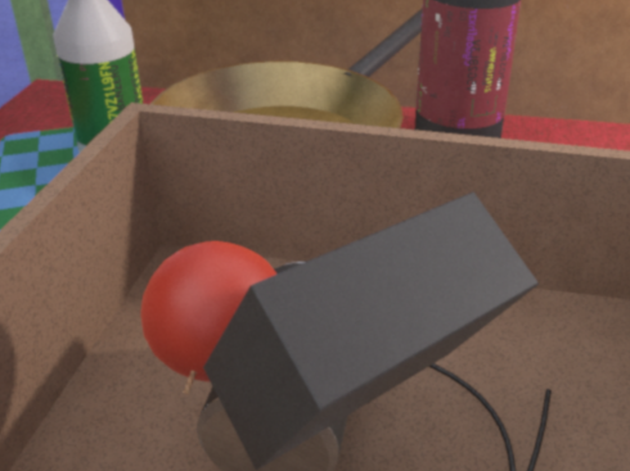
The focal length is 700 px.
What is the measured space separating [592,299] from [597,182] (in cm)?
9.8

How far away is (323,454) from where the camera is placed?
0.360 m

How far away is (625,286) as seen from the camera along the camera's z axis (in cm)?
49.7

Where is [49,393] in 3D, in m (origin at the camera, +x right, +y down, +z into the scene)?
(-0.154, 0.092, 0.438)

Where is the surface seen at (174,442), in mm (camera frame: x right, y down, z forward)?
(-79, 117, 419)

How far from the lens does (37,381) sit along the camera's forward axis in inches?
16.67

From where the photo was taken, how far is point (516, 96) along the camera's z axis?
3.342 feet

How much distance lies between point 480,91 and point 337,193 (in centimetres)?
20.4

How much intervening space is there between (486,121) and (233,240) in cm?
26.5

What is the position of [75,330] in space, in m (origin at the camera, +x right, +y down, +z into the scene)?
(-0.147, 0.058, 0.456)

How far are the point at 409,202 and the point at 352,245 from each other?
0.234m

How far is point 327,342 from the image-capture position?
0.245 m

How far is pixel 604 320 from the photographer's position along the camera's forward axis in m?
0.486

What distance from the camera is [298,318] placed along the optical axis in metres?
0.246

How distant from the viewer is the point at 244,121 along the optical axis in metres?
0.485

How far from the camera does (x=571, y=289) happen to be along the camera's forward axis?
50.8 cm
